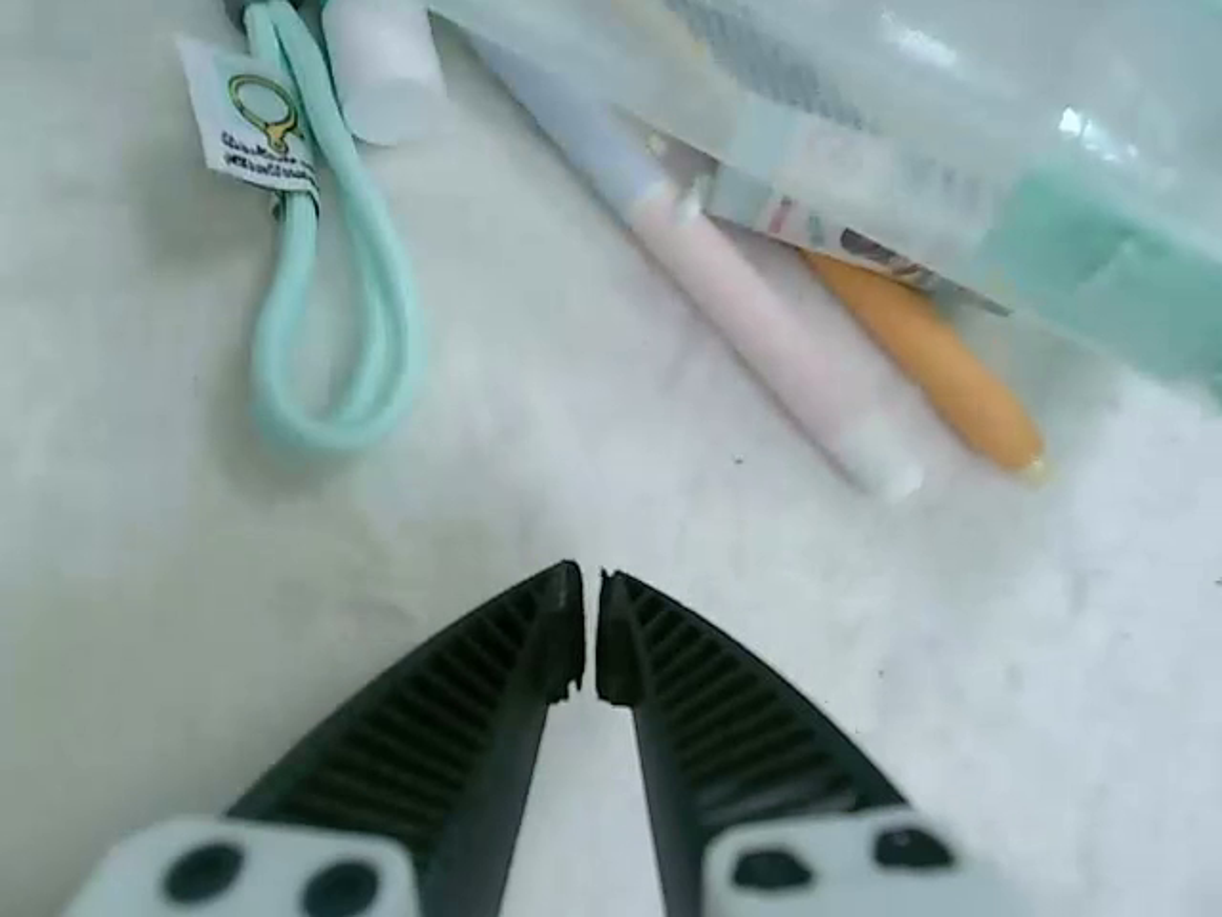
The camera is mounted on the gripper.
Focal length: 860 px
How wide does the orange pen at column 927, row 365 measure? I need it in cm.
Roughly 1.2 centimetres.
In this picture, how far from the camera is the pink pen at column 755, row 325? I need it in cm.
Roughly 15.5 centimetres.
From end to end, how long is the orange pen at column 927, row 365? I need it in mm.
Roughly 53 millimetres.
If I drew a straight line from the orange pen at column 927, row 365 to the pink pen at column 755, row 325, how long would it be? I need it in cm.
Roughly 3.3 centimetres.
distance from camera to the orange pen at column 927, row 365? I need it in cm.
Roughly 15.9 centimetres.
